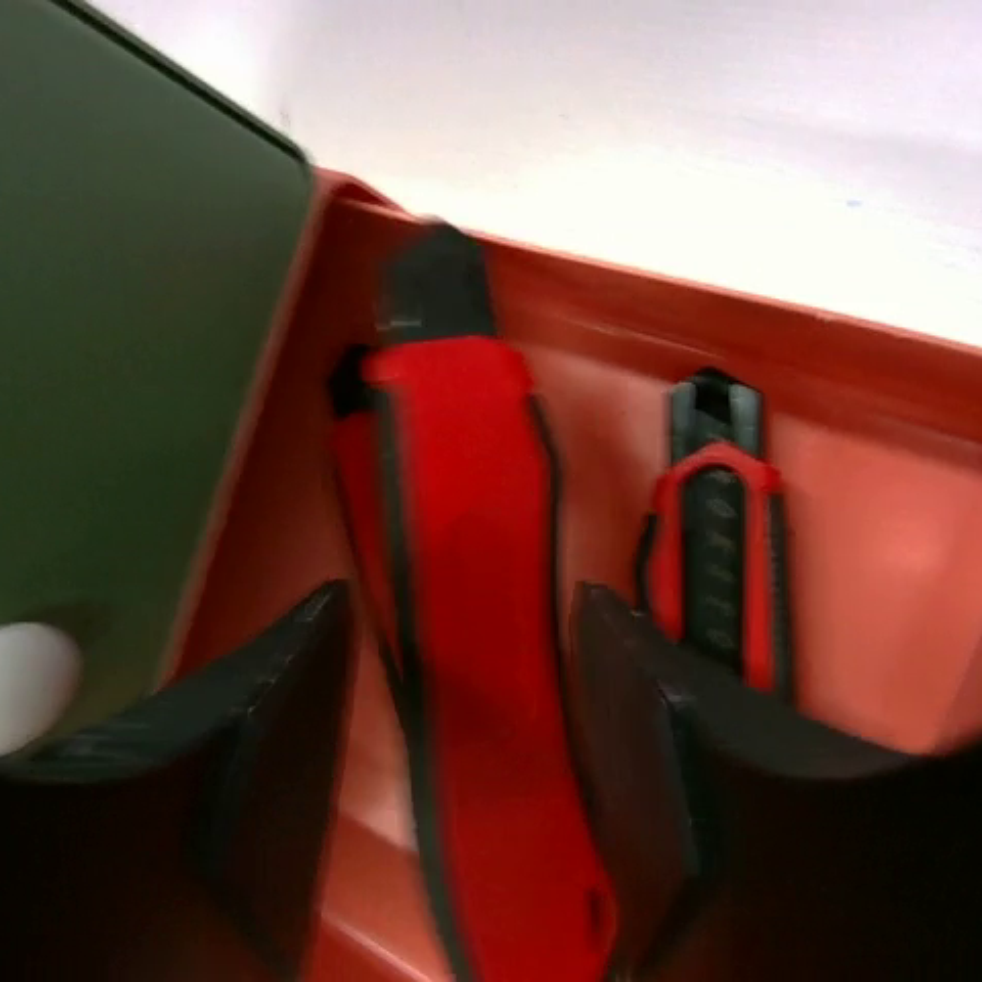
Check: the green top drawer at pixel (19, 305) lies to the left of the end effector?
Yes
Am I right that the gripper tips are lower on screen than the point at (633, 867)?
No
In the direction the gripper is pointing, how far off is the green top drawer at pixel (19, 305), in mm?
15 mm
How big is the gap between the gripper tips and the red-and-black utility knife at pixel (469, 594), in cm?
1.7 cm
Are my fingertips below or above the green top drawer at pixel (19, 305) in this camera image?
Below
